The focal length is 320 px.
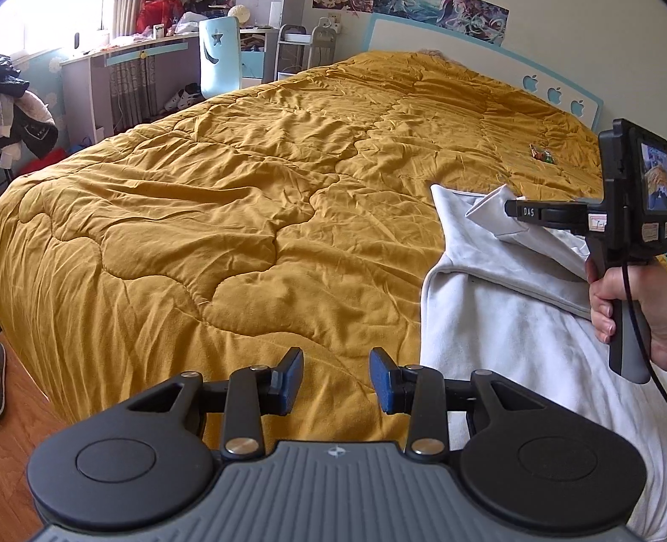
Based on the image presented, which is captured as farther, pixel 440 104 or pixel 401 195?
pixel 440 104

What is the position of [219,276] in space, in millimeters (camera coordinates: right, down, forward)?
(-92, 4, 247)

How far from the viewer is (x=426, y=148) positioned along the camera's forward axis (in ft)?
2.064

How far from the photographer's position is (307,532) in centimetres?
3.8

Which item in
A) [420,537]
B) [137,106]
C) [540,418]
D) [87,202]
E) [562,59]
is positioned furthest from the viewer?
[137,106]

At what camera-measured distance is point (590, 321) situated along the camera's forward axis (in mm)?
309

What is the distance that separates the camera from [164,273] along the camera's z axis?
0.235 metres

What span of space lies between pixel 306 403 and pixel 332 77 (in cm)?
141.8

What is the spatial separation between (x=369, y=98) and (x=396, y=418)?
1.141 meters

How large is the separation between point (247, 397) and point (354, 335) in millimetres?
159

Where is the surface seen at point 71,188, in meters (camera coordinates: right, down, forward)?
(-0.330, -0.107, 0.290)

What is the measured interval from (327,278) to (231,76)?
1.229m

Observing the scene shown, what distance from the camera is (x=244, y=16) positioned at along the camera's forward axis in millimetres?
1465

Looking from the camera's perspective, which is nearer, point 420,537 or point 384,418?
point 420,537

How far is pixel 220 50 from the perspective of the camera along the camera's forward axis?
3.428 ft

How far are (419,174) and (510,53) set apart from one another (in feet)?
5.645

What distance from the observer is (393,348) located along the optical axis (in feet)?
0.769

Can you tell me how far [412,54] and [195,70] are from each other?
1816mm

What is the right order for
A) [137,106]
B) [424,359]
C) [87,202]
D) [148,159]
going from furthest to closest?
[137,106]
[148,159]
[87,202]
[424,359]

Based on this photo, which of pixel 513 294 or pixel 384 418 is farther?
pixel 513 294

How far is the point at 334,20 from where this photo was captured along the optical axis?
1678 mm

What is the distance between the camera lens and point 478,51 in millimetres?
1448

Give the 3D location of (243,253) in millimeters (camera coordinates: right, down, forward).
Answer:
(-84, -17, 292)
